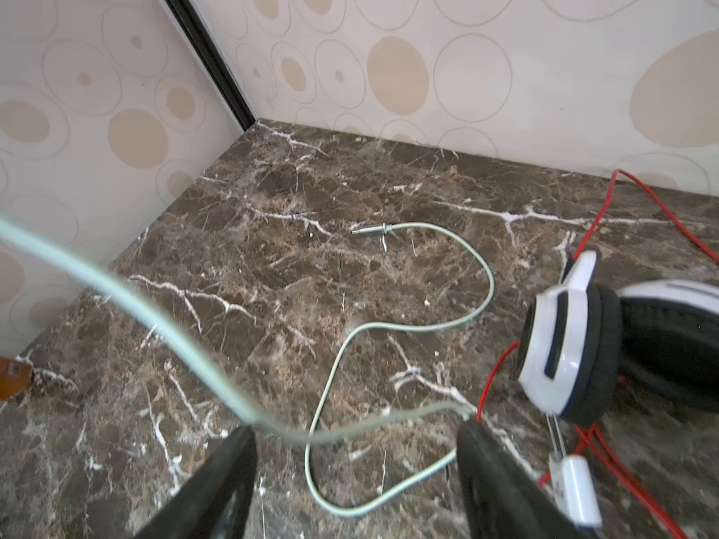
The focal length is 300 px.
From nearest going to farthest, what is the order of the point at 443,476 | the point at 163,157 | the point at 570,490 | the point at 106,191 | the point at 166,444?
1. the point at 570,490
2. the point at 443,476
3. the point at 166,444
4. the point at 106,191
5. the point at 163,157

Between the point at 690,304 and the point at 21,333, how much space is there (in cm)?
90.8

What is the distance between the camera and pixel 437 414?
11.42 inches

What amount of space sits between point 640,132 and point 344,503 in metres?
0.467

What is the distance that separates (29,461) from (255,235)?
15.57 inches

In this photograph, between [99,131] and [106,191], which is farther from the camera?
[106,191]

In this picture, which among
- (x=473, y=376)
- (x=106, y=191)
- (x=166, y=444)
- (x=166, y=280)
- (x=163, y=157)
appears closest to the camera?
(x=473, y=376)

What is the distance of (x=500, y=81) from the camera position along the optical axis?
37.3cm

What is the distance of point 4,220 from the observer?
0.490 meters

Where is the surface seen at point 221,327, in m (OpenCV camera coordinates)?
(-0.190, 0.075, 0.416)

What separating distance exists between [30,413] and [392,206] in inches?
23.30

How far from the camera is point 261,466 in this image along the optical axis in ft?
1.013

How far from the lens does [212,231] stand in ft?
1.758

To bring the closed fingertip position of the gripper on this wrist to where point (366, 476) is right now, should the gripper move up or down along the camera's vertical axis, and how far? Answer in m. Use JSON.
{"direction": "down", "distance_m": 0.129}

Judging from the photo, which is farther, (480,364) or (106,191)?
(106,191)

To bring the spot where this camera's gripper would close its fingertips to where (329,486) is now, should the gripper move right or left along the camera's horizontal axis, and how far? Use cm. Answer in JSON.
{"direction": "left", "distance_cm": 2.7}

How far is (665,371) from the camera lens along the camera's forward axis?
0.769ft

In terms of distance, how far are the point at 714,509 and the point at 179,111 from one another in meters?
0.895

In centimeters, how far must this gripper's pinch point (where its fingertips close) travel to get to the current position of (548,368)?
18.1

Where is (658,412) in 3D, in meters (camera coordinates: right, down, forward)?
(0.242, 0.108, 0.247)

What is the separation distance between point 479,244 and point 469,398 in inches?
6.78

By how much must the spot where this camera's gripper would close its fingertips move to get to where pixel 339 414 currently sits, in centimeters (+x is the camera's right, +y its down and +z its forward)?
(-1.9, 9.1, 21.9)

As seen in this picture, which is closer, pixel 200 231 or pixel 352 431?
pixel 352 431

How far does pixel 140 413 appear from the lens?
0.381 metres

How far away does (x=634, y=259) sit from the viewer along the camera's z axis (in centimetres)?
31.3

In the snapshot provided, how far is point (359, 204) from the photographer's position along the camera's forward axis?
18.43 inches

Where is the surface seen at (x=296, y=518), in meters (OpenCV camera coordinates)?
(-0.057, 0.212, 0.277)
